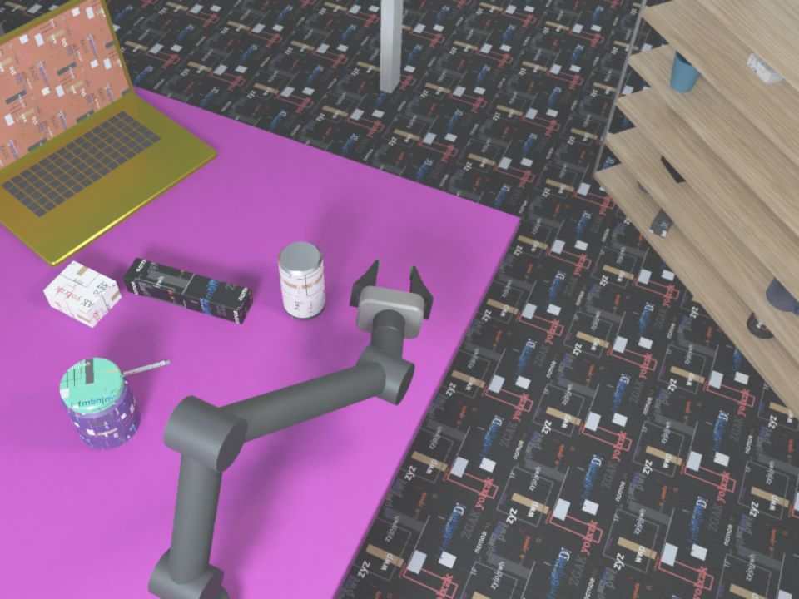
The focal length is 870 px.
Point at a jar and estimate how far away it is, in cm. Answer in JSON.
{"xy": [100, 403], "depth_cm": 114.0}
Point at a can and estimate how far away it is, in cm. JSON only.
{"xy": [302, 280], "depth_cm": 128.3}
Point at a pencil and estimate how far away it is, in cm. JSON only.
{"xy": [146, 368], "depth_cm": 130.0}
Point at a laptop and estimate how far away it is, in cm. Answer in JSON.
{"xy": [80, 134], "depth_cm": 159.0}
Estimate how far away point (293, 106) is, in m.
2.580
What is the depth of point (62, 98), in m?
1.544
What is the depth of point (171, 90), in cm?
260.6
